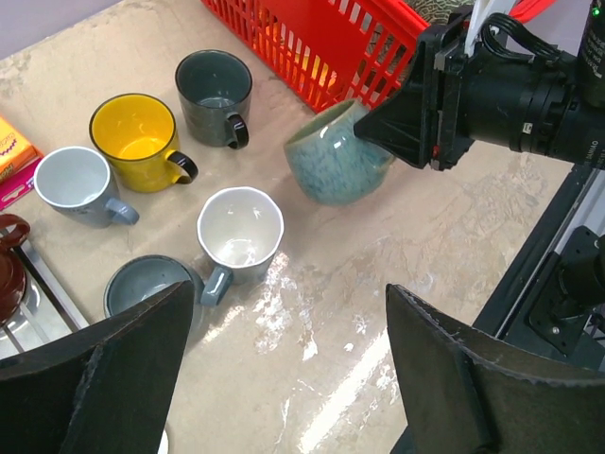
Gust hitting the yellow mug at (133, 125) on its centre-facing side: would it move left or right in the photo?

Left.

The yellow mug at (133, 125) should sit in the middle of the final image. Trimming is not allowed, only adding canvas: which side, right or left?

Left.

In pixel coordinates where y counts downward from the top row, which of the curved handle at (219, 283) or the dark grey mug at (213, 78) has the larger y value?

The curved handle.

